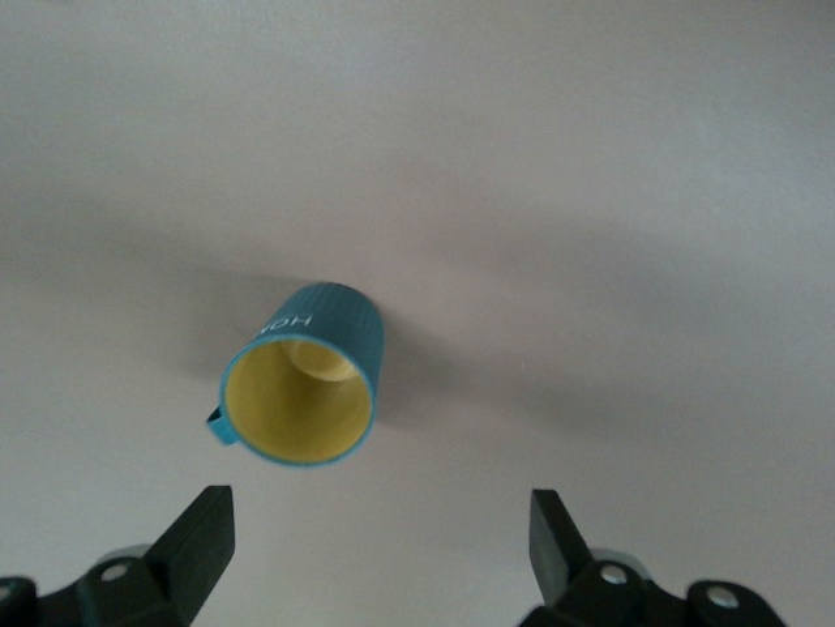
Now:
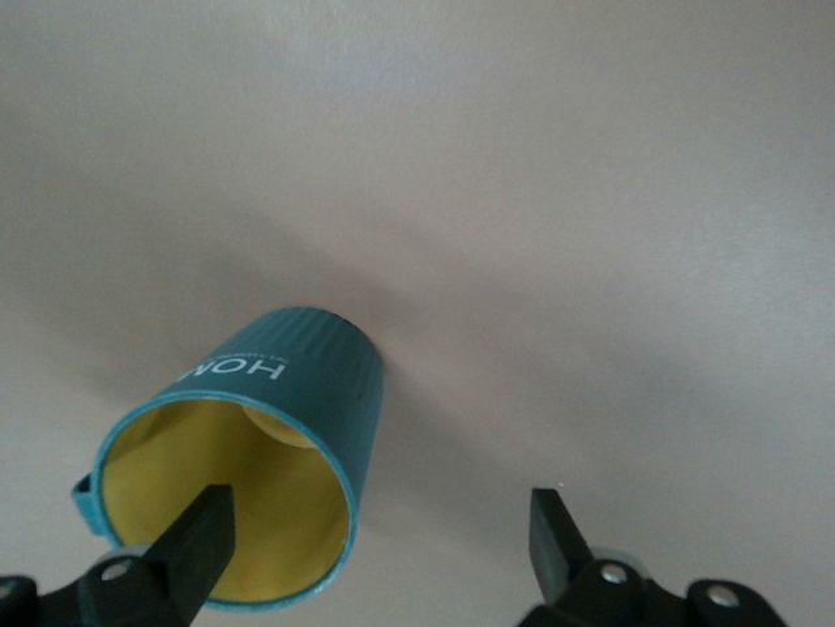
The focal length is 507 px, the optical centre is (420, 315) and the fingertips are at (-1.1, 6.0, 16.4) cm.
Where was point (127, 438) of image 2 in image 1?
[234, 378]
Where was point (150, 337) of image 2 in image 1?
[221, 328]
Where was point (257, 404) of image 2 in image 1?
[301, 337]
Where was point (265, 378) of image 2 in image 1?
[301, 325]
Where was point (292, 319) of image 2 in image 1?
[311, 291]
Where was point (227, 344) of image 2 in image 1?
[274, 315]
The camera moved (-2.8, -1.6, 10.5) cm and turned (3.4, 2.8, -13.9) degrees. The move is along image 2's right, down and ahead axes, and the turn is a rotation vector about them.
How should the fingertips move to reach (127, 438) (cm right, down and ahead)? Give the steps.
In image 1: (234, 378)
Lens distortion: small
Corrected for the turn = (234, 378) rotated by (-3.4, -2.8, 13.9) degrees = (191, 359)
Parallax in y = 359 - 438 = -79 px
Pixels from centre = 359 - 315 = 44 px
Depth = (focal length · move down - pixels from centre · move ahead) / parallax = (507 · (-1.6) - 44 · 10.5) / (-79) = (-811.2 - 462) / (-79) = -1273.2 / (-79) = 16.1 cm
Right of the camera = (x - centre x) · depth / focal length = (127 - 420) · 16.1 / 507 = -9.3 cm
Down from the camera = (y - centre y) · depth / focal length = (438 - 315) · 16.1 / 507 = 3.9 cm
From the fingertips = (right, down, depth) - fingertips = (-9.3, 3.9, 16.1) - (-1.1, 6.0, 16.4) = (-8.2, -2.1, -0.3) cm
Between the fingers? no
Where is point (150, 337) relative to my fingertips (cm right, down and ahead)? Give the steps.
In image 1: (221, 328)
Lens distortion: small
Corrected for the turn = (221, 328) rotated by (-3.4, -2.8, 13.9) degrees = (191, 306)
Parallax in x = 191 - 150 = 41 px
Pixels from centre = 191 - 420 = -229 px
Depth = (focal length · move right - pixels from centre · move ahead) / parallax = (507 · (-2.8) - (-229) · 10.5) / 41 = (-1419.6 - (-2404.5)) / 41 = 984.9 / 41 = 24.0 cm
Right of the camera ≈ -13.0 cm
Down from the camera ≈ 1.1 cm
From the fingertips = (right, down, depth) - fingertips = (-13.0, 1.1, 24.0) - (-1.1, 6.0, 16.4) = (-11.9, -4.9, 7.6) cm
Between the fingers? no
